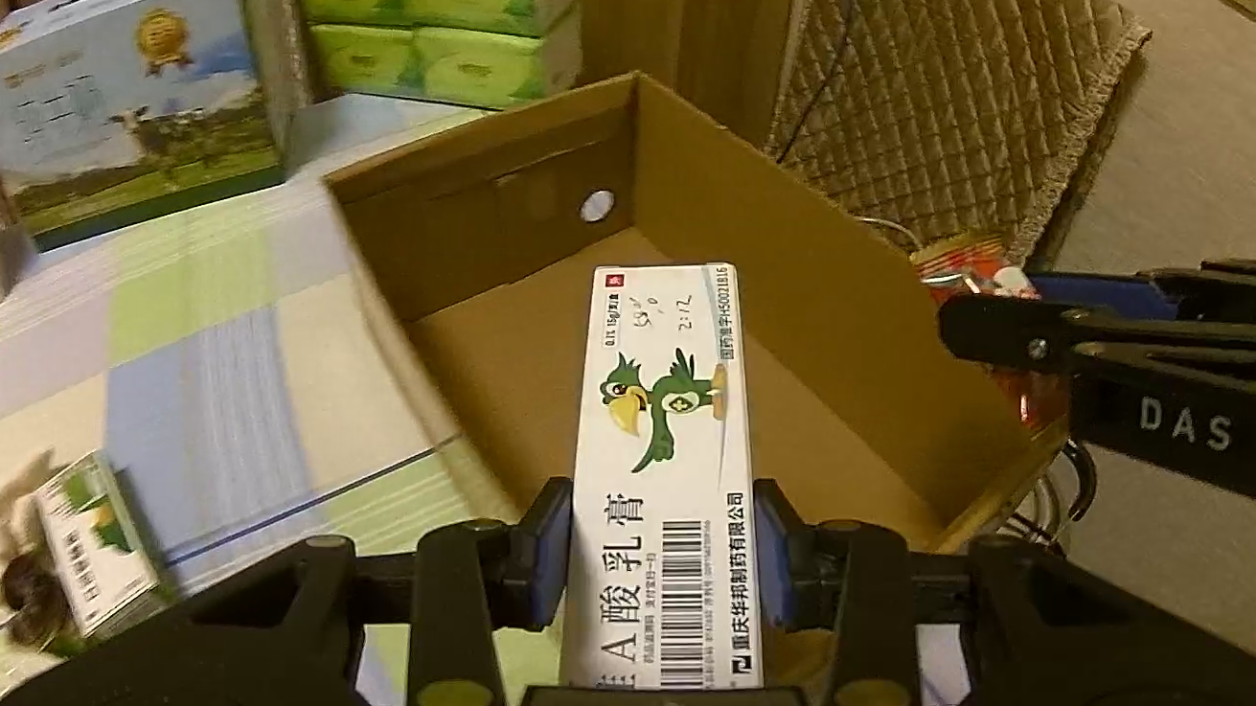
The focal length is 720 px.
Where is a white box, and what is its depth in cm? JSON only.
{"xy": [660, 570], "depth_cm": 12.9}
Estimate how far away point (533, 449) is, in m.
0.39
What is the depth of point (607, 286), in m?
0.18
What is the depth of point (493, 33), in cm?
57.5
